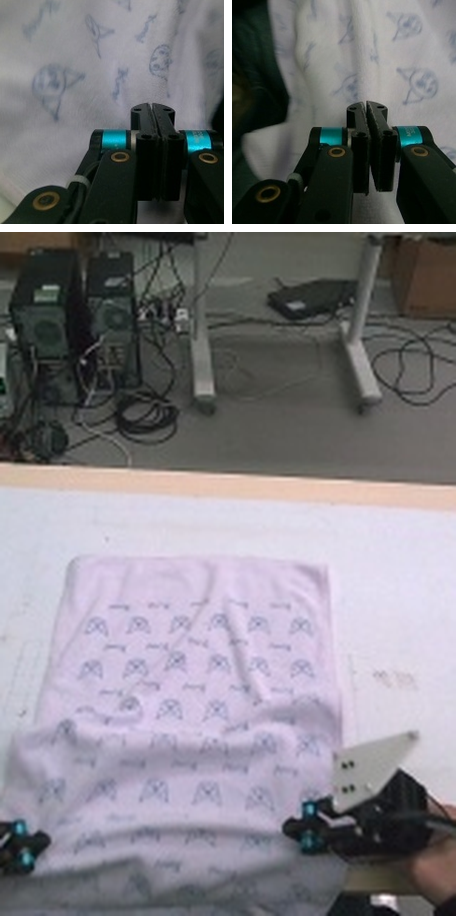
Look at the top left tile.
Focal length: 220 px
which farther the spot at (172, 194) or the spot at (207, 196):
The spot at (172, 194)
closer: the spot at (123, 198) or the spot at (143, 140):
The spot at (123, 198)
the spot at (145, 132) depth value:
8.4cm
